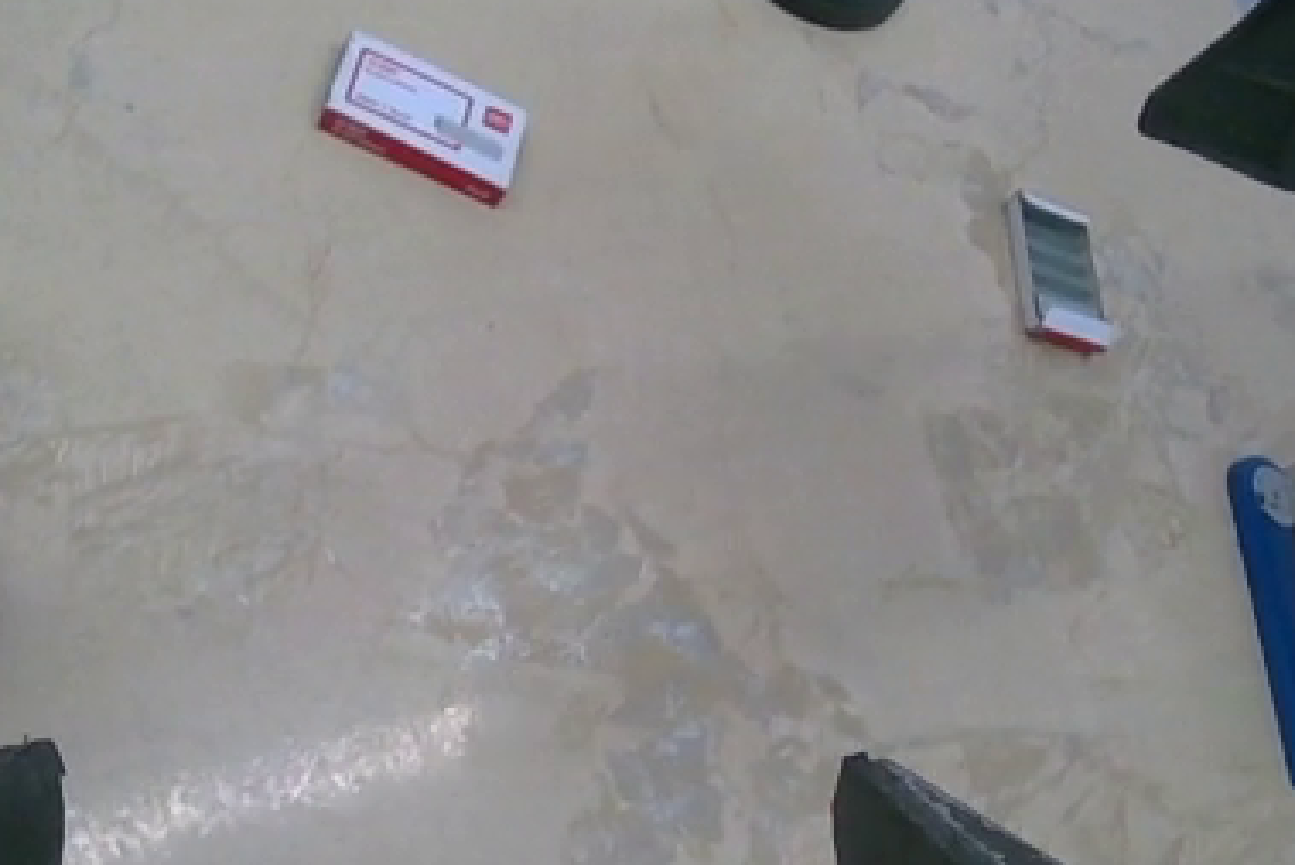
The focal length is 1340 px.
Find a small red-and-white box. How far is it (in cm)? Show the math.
Location: (404, 107)
Opposite edges: (336, 78), (517, 159)
Size in pixels = √((517 − 336)² + (159 − 78)²) = 198 px
True size ≈ 6.8 cm
Distance from the camera = focal length × true size / size in pixels = 1340 × 6.8 / 198 = 46.0 cm
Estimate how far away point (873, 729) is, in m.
0.46
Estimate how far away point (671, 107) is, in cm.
52.8
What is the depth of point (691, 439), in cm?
47.1
